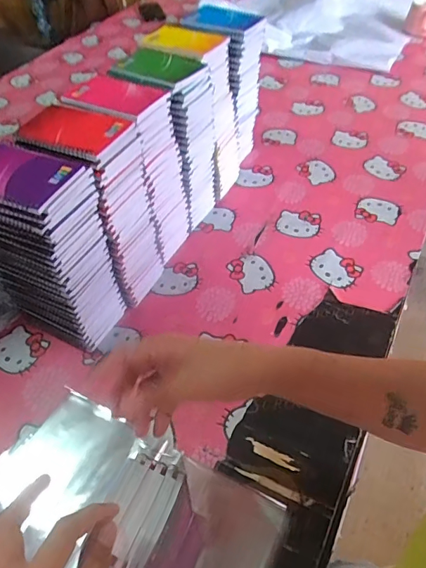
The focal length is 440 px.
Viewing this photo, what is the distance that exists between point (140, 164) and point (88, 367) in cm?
29.7

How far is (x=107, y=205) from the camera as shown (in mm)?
568

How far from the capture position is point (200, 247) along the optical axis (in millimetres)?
799

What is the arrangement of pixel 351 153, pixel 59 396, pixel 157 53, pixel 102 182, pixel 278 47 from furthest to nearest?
pixel 278 47
pixel 351 153
pixel 157 53
pixel 59 396
pixel 102 182

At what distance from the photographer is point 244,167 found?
3.081 feet

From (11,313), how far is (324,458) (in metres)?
0.495

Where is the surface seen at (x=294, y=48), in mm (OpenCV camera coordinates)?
(237, -687, 1297)

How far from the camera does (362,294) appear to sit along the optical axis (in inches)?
28.20

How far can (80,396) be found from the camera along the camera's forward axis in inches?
24.04

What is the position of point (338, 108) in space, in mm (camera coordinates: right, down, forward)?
(315, -440, 1114)

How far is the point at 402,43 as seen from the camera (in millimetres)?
1405

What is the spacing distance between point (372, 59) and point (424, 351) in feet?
3.675

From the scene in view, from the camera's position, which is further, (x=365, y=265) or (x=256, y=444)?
(x=365, y=265)

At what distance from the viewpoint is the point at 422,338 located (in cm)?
182.2

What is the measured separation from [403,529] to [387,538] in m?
0.052

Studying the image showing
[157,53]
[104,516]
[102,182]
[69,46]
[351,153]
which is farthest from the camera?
[69,46]

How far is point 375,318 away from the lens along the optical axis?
681mm

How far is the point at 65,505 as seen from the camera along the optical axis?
509mm

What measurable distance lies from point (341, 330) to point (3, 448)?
0.497 m

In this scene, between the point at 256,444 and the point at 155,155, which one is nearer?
the point at 256,444

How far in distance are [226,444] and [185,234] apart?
374mm

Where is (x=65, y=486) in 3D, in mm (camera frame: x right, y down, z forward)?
(-174, 238, 523)

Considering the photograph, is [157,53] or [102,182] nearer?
[102,182]
